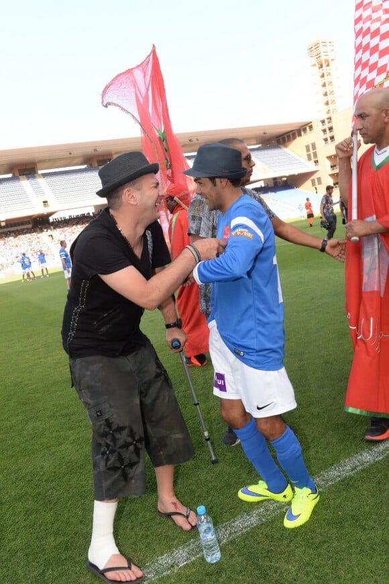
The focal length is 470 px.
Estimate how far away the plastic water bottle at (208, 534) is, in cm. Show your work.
Edge pixels: (199, 505), (215, 563)
Actual size ~ 32.1 cm
Apparent size = sqrt((215 - 199)**2 + (563 - 505)**2) = 60 px
Depth = focal length * actual size / apparent size = 470 * 32.1 / 60 = 251.4 cm
